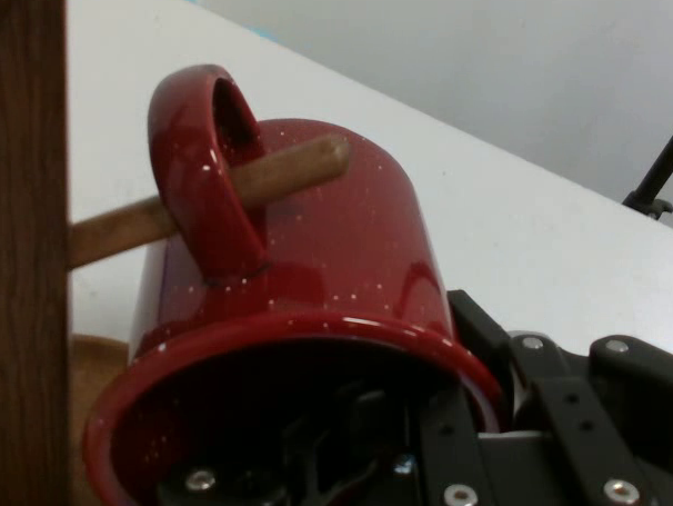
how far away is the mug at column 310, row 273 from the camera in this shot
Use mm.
Approximately 134mm.
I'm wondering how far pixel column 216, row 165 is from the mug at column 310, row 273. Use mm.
~28mm
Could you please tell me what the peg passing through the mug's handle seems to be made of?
Wood
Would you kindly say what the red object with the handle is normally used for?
It is normally used for drinking beverages such as coffee or tea.
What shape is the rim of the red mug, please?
Round
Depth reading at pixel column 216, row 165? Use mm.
Looks like 124mm.
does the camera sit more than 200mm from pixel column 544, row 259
Yes
